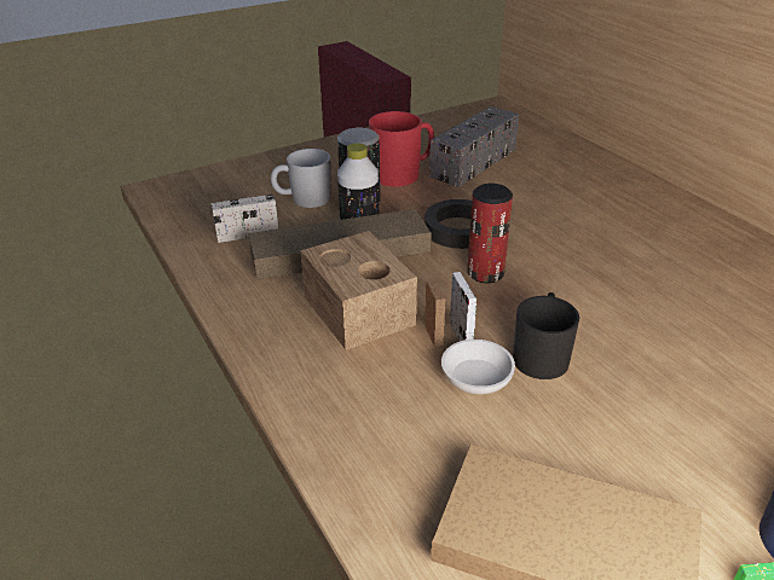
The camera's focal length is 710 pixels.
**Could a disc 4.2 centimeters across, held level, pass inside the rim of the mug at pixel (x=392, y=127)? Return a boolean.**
True

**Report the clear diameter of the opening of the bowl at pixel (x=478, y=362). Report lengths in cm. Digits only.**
7.9

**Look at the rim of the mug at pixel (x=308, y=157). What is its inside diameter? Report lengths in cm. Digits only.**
6.5

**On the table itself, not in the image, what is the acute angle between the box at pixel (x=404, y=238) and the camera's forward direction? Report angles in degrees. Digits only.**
75

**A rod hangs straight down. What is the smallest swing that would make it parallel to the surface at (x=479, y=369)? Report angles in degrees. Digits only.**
90

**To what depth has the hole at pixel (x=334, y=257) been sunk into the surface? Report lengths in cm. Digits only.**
0.3

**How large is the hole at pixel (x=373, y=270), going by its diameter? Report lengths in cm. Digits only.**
4.1

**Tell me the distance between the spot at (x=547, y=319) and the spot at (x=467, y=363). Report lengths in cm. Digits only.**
11.3

